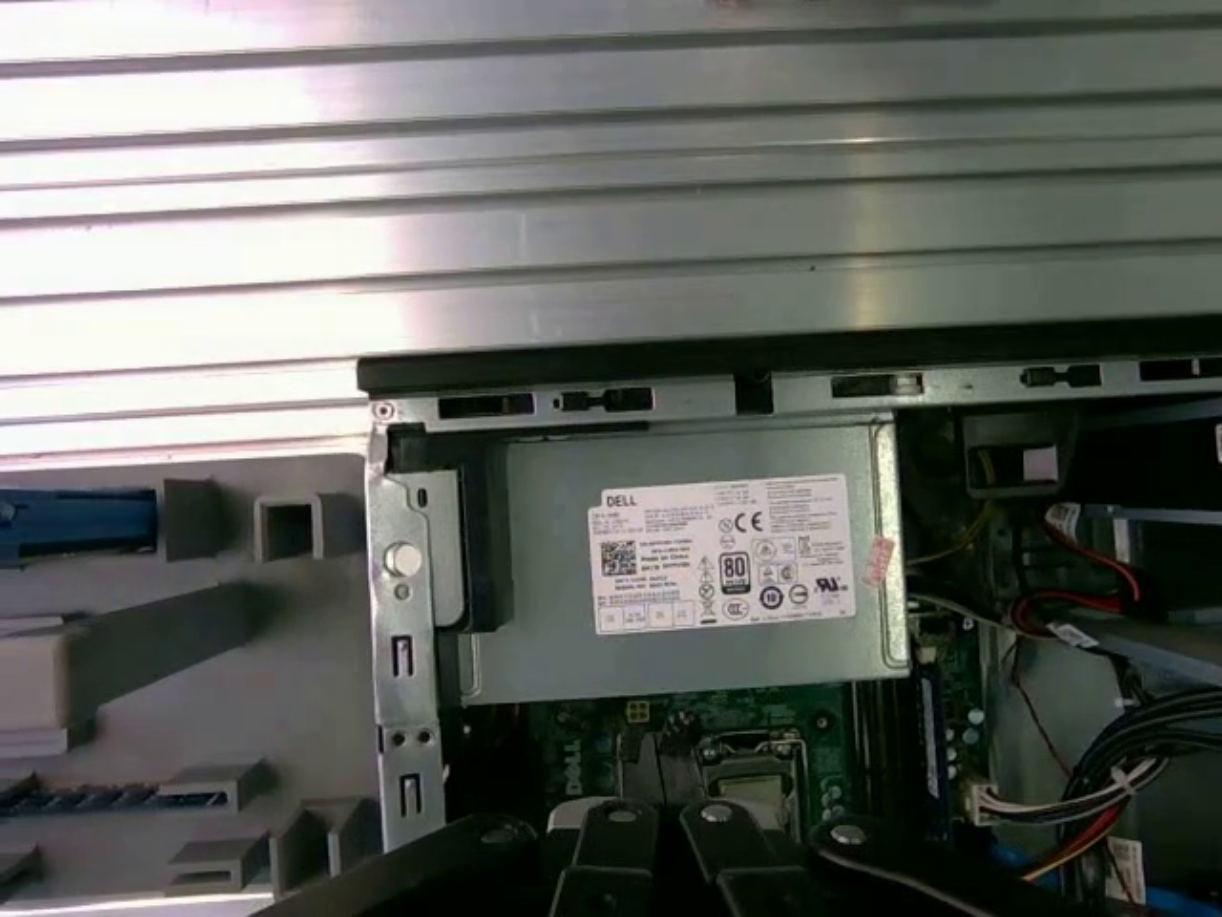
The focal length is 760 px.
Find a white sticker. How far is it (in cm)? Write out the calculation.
Location: (718, 553)
Opposite edges: (592, 564), (850, 544)
Size in the image = sqrt((850 - 592)^2 + (564 - 544)^2) = 259 px
Physical size: about 7.6 cm
Depth = focal length * physical size / size in the image = 760 * 7.6 / 259 = 22.3 cm
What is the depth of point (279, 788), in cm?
36.5
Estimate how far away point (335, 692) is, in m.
0.369
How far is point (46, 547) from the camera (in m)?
0.271
